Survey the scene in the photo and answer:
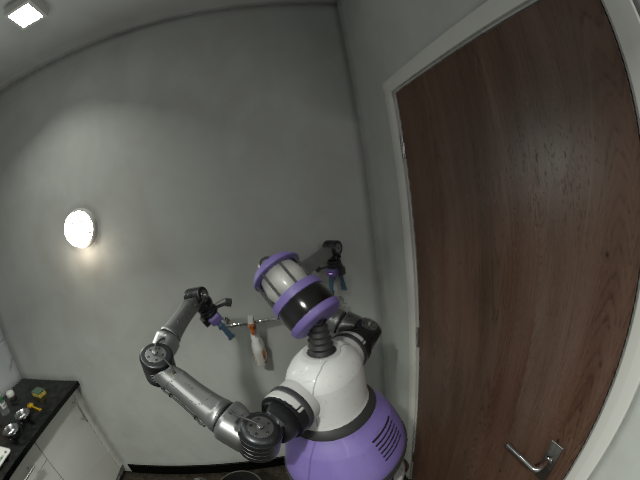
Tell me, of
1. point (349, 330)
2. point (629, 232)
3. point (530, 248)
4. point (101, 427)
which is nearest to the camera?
point (629, 232)

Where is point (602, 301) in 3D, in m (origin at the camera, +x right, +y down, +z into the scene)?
(0.489, 0.107, 0.329)

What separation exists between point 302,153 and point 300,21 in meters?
0.72

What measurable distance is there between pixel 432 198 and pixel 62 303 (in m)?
1.84

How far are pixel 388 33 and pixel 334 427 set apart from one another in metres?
1.25

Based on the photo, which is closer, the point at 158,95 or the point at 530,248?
the point at 530,248

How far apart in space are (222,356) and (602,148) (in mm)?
1601

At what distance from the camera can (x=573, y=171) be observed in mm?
366

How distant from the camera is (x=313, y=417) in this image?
1.941 ft

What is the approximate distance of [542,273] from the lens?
1.559 ft

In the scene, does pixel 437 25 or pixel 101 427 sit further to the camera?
pixel 101 427

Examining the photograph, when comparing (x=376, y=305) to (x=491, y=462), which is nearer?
(x=491, y=462)

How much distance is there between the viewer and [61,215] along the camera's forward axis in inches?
42.50

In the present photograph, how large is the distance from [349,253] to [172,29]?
1.47 m

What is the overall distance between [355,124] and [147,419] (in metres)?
2.03

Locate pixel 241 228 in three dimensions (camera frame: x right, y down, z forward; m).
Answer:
(-0.356, -0.052, 1.291)

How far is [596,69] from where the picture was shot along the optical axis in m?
0.26

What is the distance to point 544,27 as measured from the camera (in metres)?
0.32

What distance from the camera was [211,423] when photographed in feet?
1.69

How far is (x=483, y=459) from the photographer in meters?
0.66

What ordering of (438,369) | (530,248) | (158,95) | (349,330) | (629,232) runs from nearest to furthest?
1. (629,232)
2. (530,248)
3. (349,330)
4. (438,369)
5. (158,95)

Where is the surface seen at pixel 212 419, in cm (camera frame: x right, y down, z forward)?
(-23.2, 38.8, 51.9)

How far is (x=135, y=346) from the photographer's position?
4.097 feet
